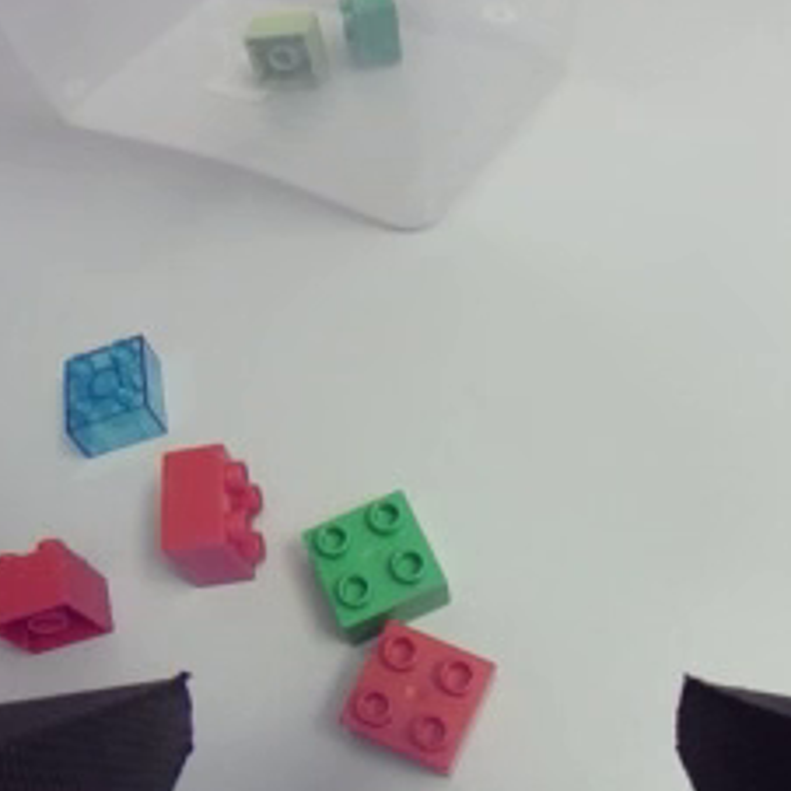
### 2 centimetres: is the square red brick at (414, 694) wider than that?
yes

### What is the distance between the camera and the green brick at (383, 558)?
Roughly 21.9 centimetres from the viewpoint.

### Estimate the green brick at (383, 558)'s real width, not how big it looks in the image.
Maybe 3.3 centimetres.

